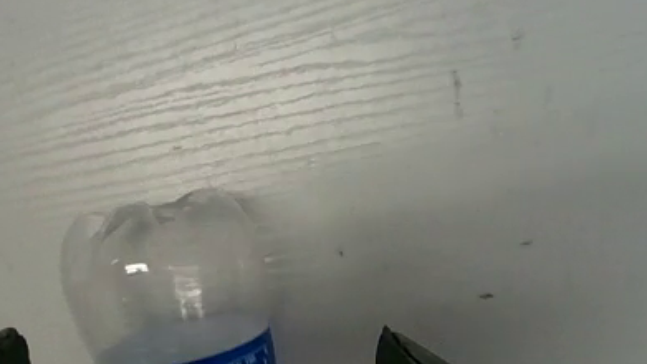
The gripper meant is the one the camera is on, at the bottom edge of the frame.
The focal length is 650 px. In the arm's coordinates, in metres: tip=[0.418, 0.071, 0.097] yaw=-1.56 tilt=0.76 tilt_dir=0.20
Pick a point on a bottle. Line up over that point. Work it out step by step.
Bottle: at (164, 280)
Where the gripper would land: (234, 308)
Offset right in the image ≈ -0.020 m
Offset up in the image ≈ 0.009 m
Image right, in the arm's axes = (cos(yaw), sin(yaw)) = (cos(-1.56), sin(-1.56)) = (0.011, -1.000)
Image up, in the arm's axes = (-sin(yaw), cos(yaw)) = (1.000, 0.011)
Move = offset right × image right + offset up × image up = -0.020 × (0.011, -1.000) + 0.009 × (1.000, 0.011) = (0.009, 0.020) m
Target = tip + move = (0.418, 0.071) + (0.009, 0.020) = (0.427, 0.091) m
Distance to move = √(0.009² + 0.020²) = 0.022 m
Lined up to begin with (within 0.02 m)? 0.022 ≥ 0.02, so no
